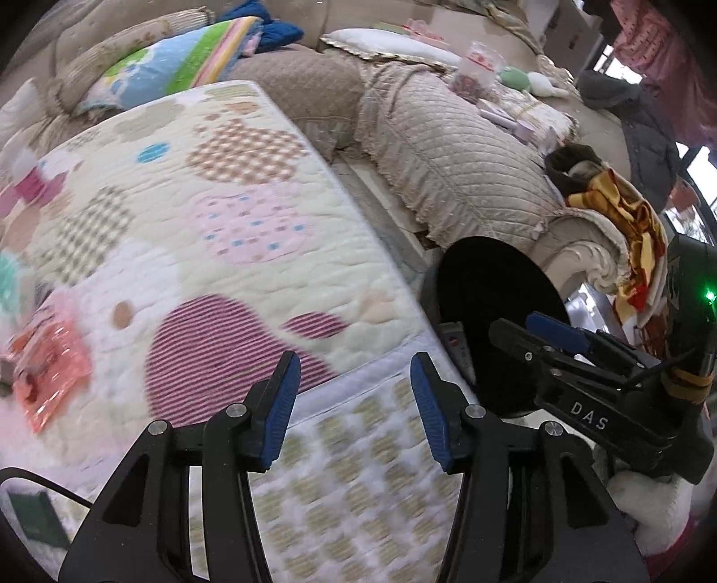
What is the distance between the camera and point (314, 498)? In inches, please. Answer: Close to 4.9in.
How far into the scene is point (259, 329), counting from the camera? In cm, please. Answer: About 16.6cm.
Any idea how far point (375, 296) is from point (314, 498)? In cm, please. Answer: Around 14.1cm, point to point.
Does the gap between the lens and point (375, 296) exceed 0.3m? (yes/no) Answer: no
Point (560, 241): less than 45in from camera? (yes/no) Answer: yes
